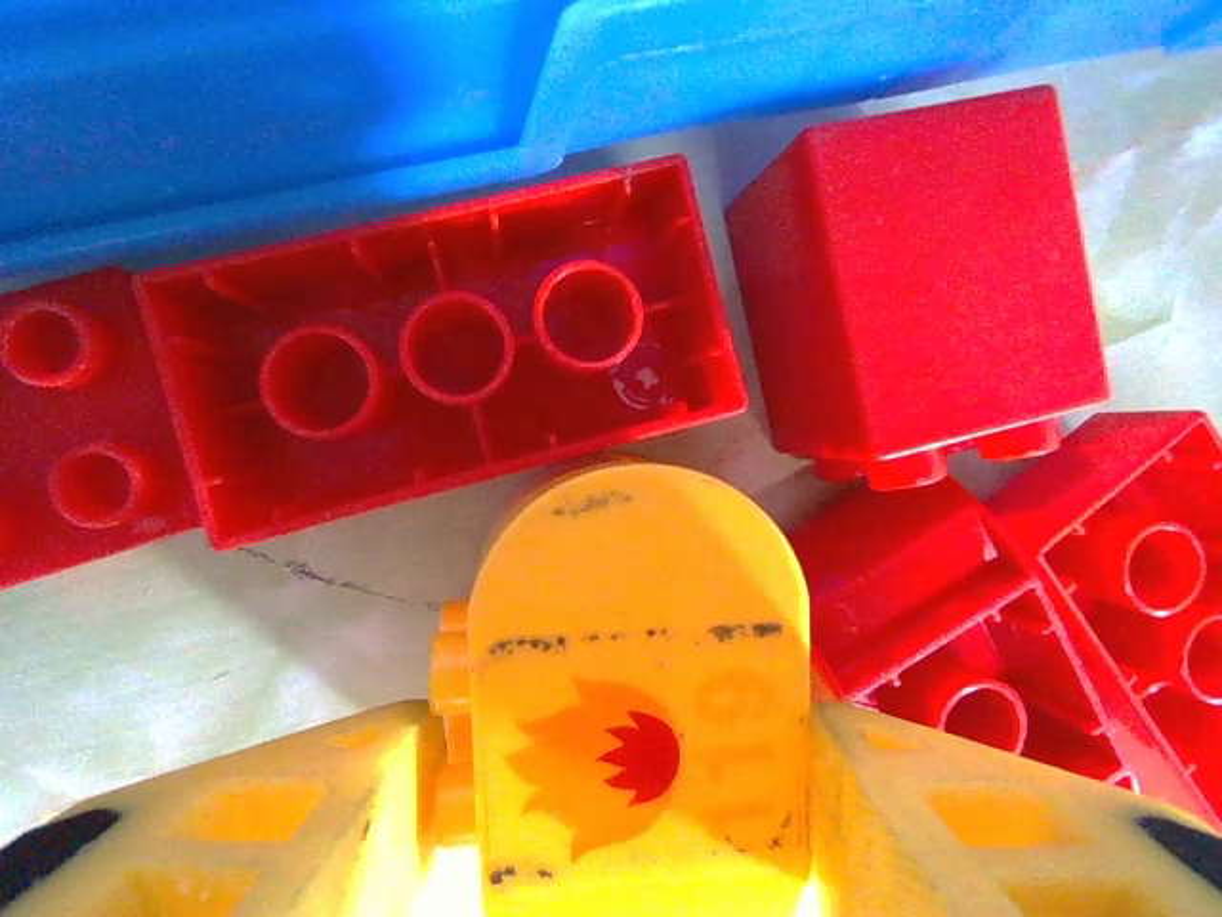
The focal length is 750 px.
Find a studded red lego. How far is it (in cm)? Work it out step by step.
Pixel: (909, 256)
Edge pixels: (884, 116), (945, 452)
Span in pixels = sqrt((945 - 884)^2 + (452 - 116)^2) = 341 px
Actual span: about 3.9 cm
Depth = focal length * actual span / span in pixels = 750 * 3.9 / 341 = 8.6 cm
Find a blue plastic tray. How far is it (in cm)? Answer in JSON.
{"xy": [167, 125], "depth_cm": 6.1}
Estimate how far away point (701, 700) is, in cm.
8.1
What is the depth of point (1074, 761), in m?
0.102
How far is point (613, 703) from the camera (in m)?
0.080
